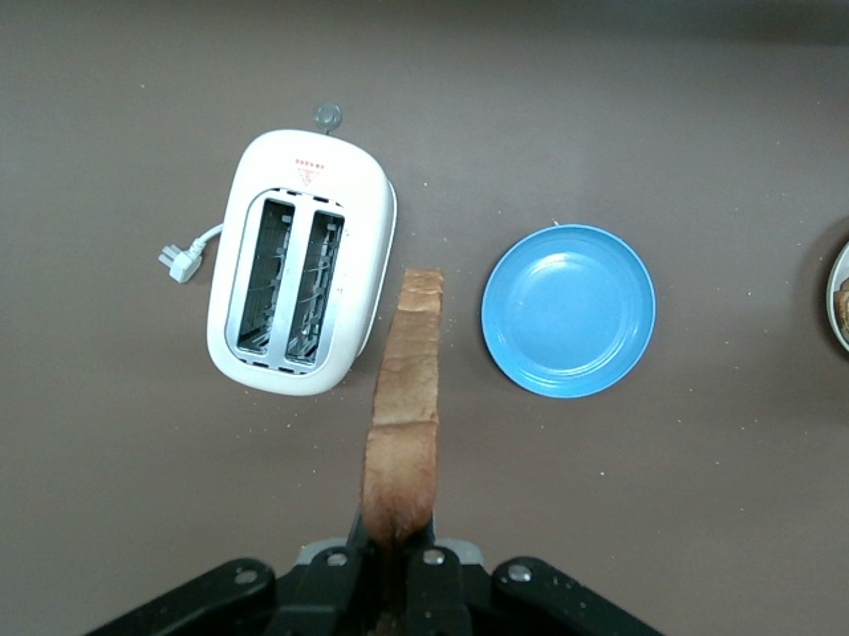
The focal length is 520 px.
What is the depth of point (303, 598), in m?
0.097
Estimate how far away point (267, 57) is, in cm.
54.8
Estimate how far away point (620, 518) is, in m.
0.645
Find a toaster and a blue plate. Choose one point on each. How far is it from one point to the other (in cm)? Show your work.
Toaster: pixel (311, 212), depth ≈ 42.0 cm
Blue plate: pixel (567, 314), depth ≈ 59.6 cm
Offset in the image plane ≈ 26.9 cm
Depth offset = 59.6 - 42.0 = 17.6 cm
Distance = √(offset in the image plane² + depth offset²) = √(26.9² + 17.6²) = 32.1 cm
